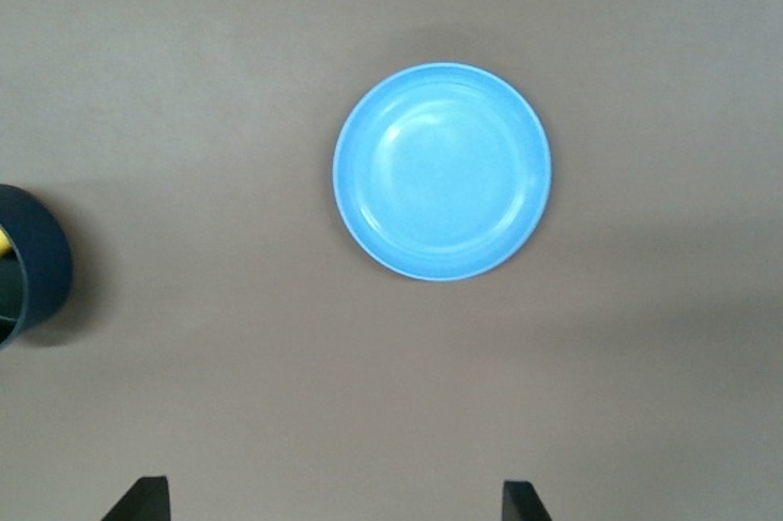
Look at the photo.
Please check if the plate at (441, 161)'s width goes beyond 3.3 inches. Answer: yes
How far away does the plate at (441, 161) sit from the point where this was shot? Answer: roughly 21.2 inches
